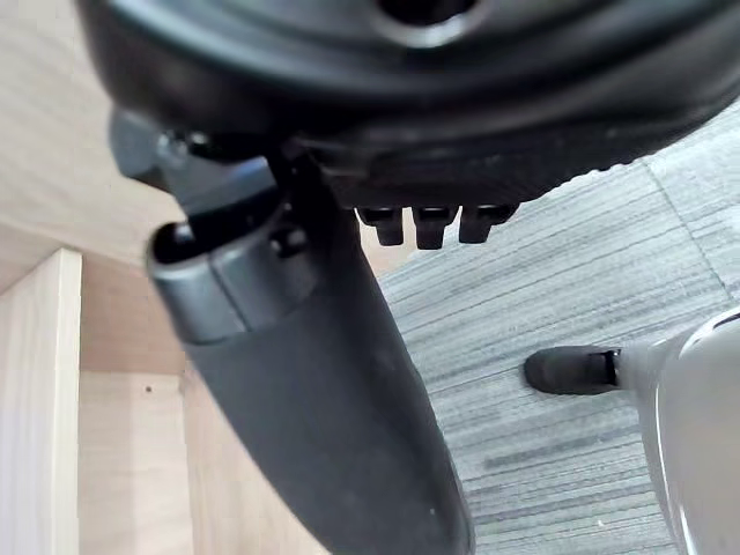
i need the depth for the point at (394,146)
5.2 cm.
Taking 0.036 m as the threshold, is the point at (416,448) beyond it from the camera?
Yes.
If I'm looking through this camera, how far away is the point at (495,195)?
7.6 cm.
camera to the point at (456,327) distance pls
62.8 cm.
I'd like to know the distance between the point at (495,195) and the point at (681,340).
20.4 cm.
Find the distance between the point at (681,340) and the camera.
20.3 cm.
